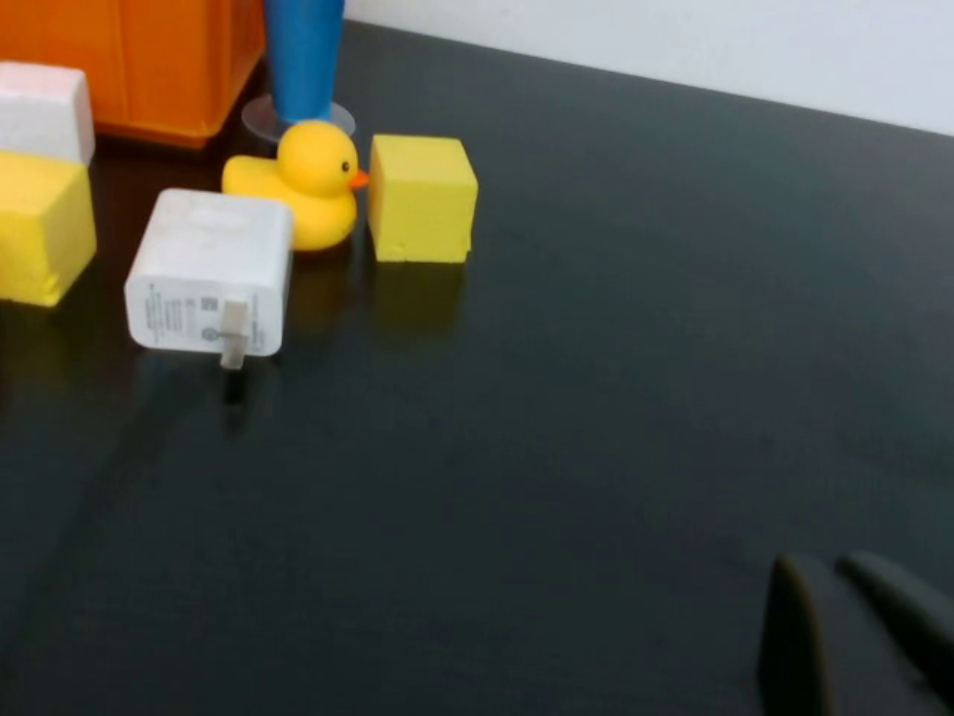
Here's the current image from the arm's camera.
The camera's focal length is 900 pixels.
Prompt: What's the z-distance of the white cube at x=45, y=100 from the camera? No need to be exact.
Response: Approximately 35 centimeters.

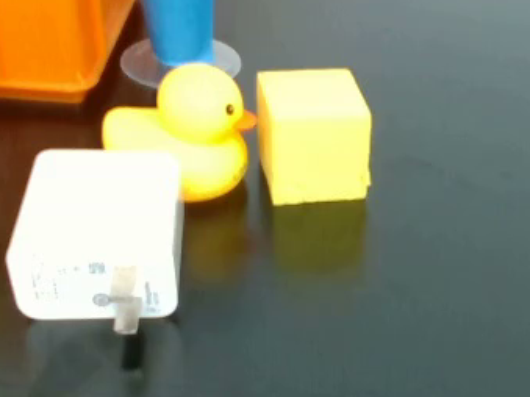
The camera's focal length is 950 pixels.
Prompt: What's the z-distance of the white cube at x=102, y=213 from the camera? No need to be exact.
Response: Approximately 31 centimeters.

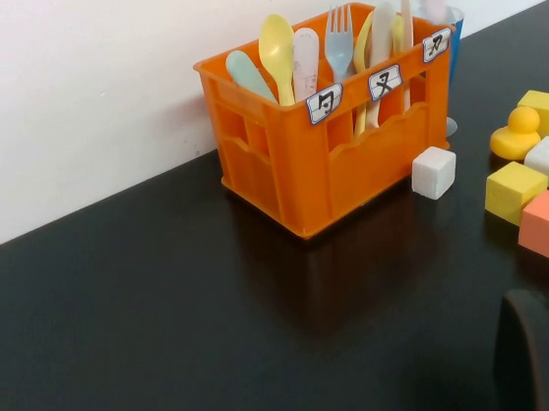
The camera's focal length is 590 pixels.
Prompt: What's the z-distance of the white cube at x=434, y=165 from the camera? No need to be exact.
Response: Approximately 54 centimeters.

